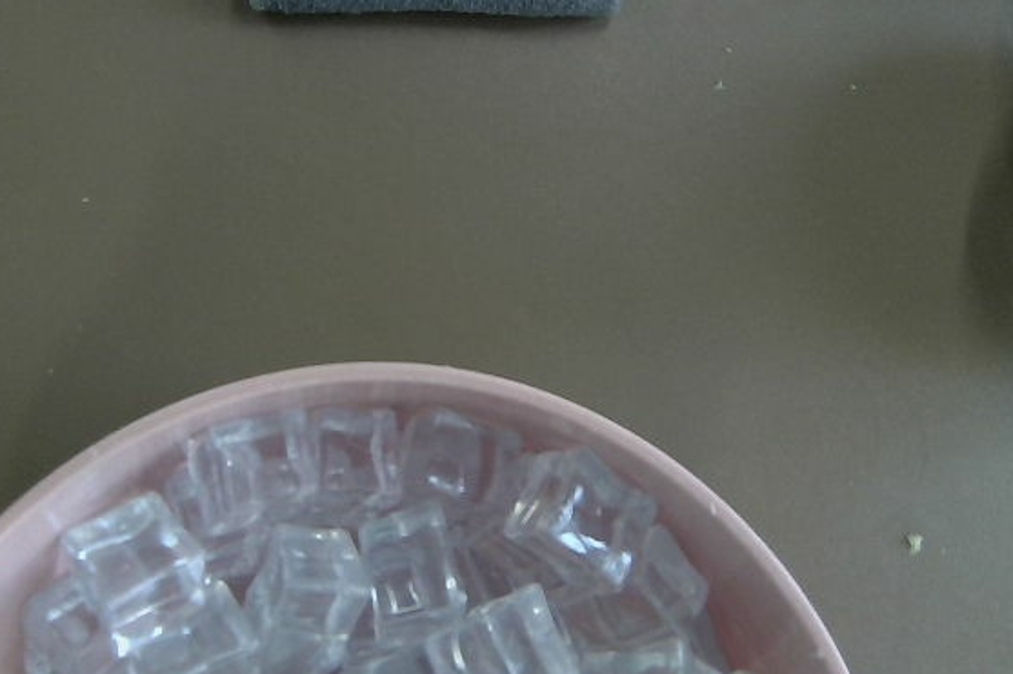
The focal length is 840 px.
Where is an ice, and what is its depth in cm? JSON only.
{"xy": [577, 518], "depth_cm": 19.4}
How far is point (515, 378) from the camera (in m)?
0.266
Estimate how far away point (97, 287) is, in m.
0.263
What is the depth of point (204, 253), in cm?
26.6
